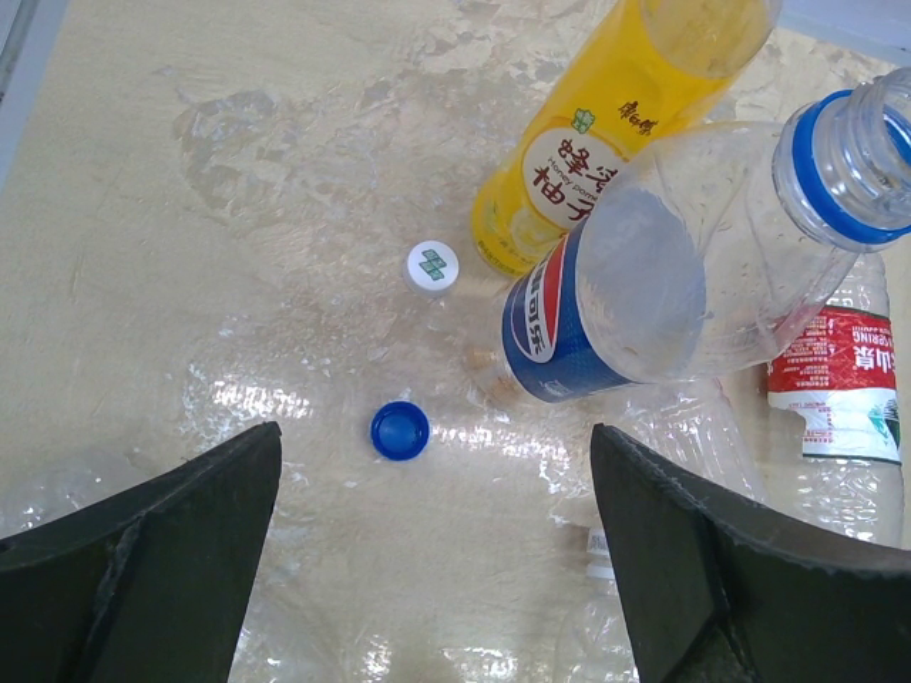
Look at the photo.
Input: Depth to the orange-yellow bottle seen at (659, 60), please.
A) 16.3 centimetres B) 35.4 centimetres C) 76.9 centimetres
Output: A
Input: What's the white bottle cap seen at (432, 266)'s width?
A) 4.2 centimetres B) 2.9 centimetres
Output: B
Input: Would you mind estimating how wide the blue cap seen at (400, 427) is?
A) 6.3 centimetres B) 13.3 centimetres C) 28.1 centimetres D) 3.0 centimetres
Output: D
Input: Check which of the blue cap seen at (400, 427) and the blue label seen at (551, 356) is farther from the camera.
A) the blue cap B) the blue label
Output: A
